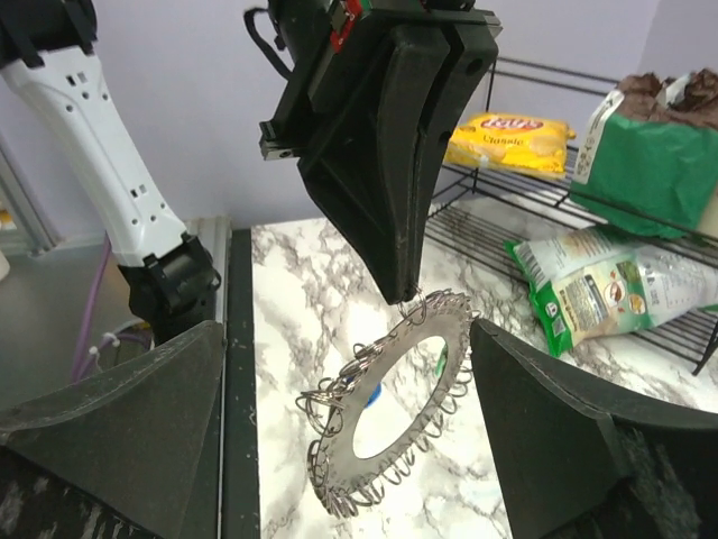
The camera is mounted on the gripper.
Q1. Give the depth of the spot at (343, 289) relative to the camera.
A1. 63.5 centimeters.

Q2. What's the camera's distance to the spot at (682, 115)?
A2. 42.7 centimeters.

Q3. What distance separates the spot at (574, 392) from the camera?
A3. 8.3 centimeters.

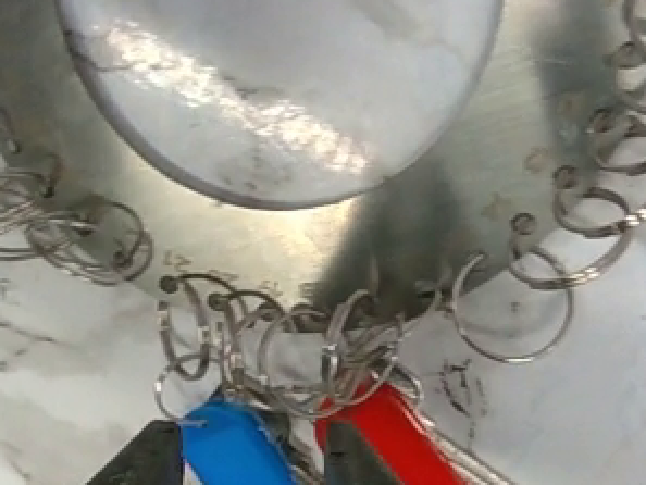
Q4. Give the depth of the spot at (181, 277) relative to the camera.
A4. 18.5 centimeters.

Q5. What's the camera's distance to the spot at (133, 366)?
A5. 19.9 centimeters.

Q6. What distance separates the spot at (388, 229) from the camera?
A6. 17.0 centimeters.

